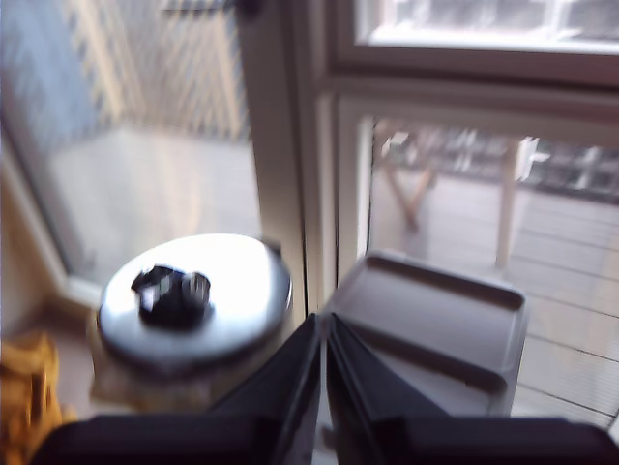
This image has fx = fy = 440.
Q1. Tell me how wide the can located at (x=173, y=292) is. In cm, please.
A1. 11.8 cm

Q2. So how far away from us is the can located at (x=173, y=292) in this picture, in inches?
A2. 25.0 in

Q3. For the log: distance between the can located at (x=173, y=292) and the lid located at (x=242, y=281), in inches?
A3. 4.7 in

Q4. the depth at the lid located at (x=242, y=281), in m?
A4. 0.720 m

